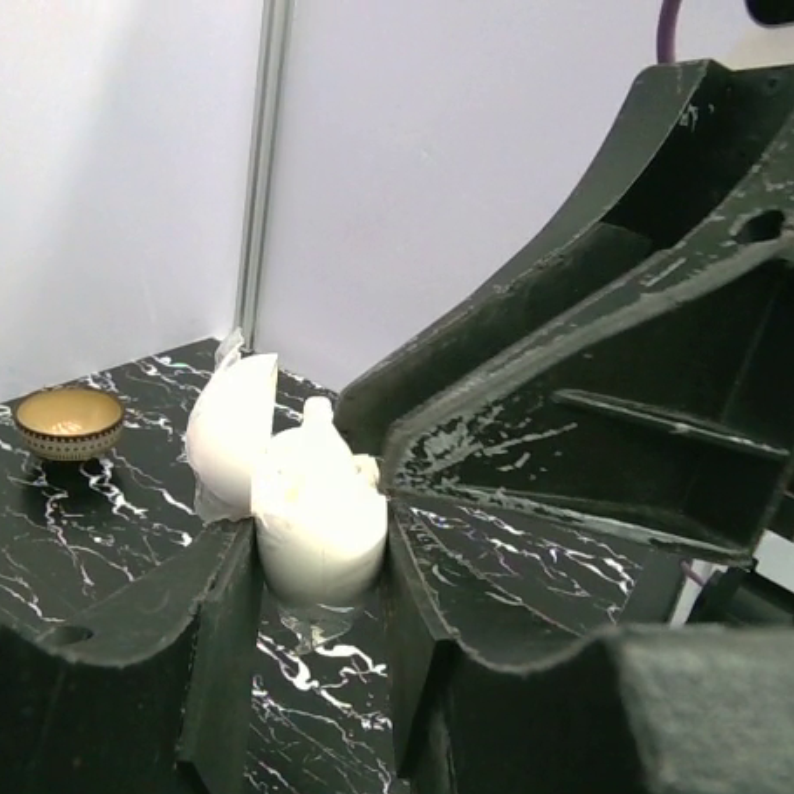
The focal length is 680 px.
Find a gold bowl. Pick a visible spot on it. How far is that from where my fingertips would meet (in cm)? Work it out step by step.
Where the fingertips would meet: at (320, 513), depth ≈ 14.9 cm
Gold bowl: at (72, 423), depth ≈ 72.9 cm
Ahead = object depth − fingertip depth = 72.9 − 14.9 = 58.0 cm
Right of the fingertips ≈ -27.3 cm
Down from the fingertips ≈ -2.2 cm
Total distance = √(ahead² + right² + down²) = √(58.0² + (-27.3)² + (-2.2)²) = 64.1 cm
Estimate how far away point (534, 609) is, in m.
0.64
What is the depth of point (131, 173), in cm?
84.5
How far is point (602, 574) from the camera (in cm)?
69.9
